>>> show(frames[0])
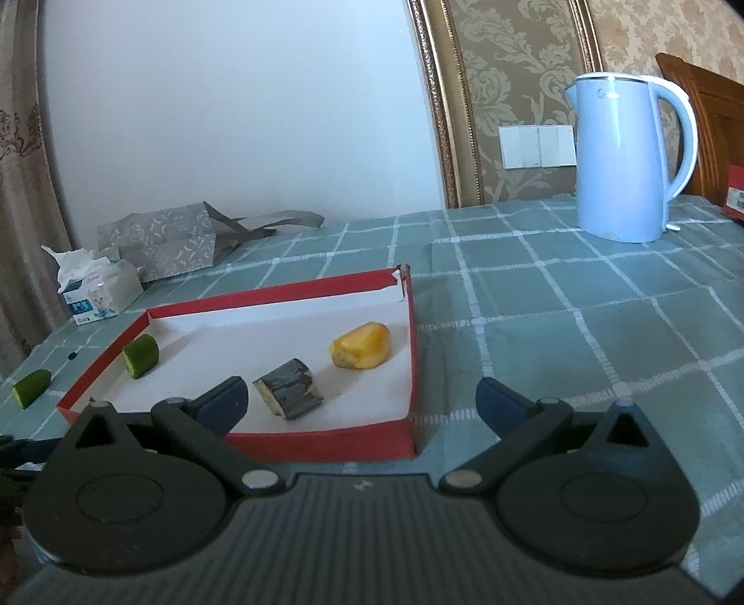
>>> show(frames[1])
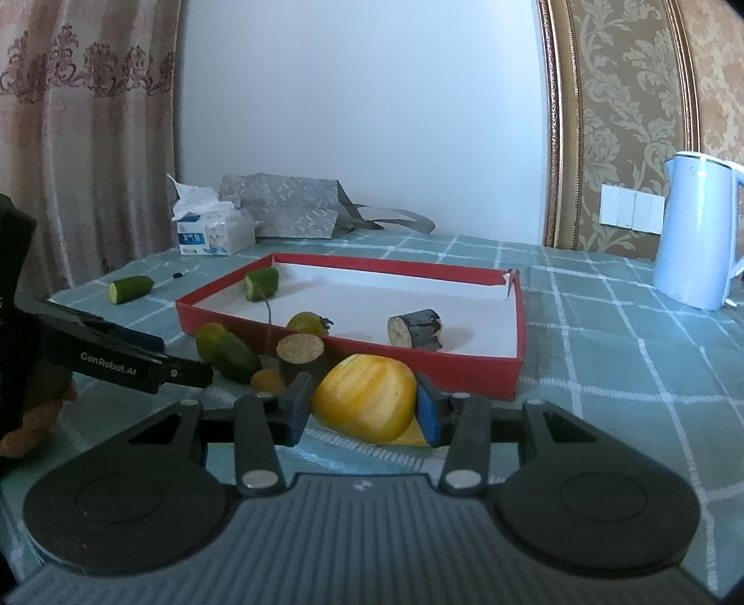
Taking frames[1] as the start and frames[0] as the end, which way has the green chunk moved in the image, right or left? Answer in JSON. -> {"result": "left"}
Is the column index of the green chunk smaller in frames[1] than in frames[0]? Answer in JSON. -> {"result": "no"}
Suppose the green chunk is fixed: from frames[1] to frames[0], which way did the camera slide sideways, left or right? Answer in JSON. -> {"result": "right"}
